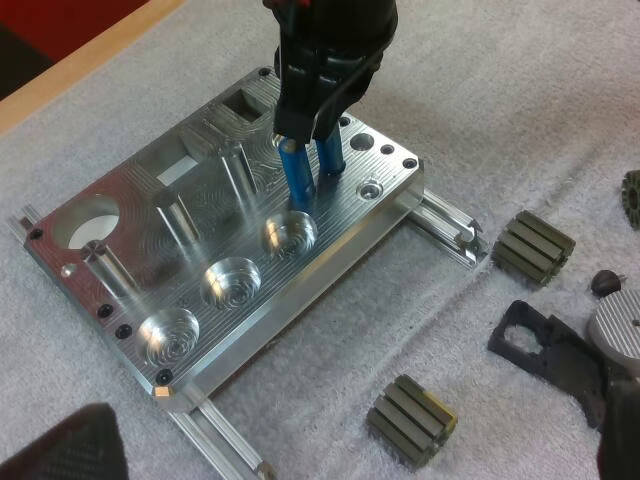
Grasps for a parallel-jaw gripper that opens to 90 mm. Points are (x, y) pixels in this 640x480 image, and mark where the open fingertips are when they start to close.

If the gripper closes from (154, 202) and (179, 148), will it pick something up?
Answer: No

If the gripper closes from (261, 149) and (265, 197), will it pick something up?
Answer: No

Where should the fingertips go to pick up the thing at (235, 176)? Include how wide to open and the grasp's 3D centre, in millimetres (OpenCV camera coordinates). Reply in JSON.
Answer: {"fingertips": [[213, 187], [266, 167]], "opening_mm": 39, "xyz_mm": [-64, -51, 424]}

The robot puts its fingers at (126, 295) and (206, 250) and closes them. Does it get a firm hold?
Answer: No

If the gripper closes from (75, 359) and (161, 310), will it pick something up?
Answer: No

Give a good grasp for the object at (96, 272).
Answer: [[88, 295], [139, 257]]

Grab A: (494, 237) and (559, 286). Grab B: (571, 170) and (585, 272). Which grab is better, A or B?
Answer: A

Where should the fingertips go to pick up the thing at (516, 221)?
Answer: [[512, 208], [546, 314]]

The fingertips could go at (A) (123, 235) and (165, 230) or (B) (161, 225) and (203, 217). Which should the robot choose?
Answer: B

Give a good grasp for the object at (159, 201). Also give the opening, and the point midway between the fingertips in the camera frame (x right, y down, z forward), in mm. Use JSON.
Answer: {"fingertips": [[154, 238], [206, 211]], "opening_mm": 38, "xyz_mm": [-101, -18, 406]}

